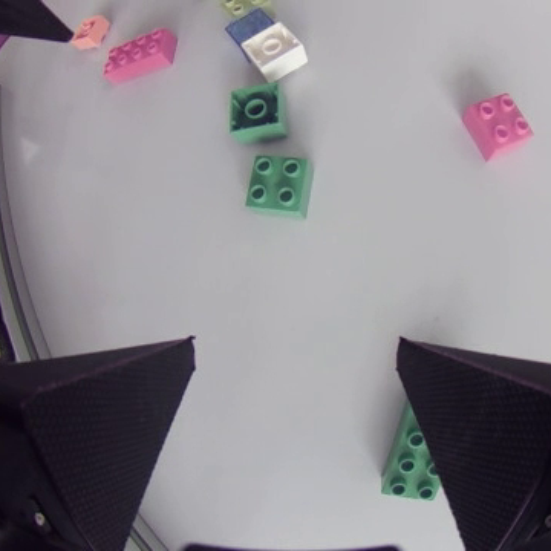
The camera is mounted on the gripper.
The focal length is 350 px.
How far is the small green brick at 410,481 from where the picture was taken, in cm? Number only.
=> 15.2
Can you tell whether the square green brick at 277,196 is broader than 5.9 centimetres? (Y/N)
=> N
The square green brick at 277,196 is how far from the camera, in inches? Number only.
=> 7.2
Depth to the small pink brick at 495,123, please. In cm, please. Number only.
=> 16.5
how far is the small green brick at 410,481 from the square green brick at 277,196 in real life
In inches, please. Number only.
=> 6.7
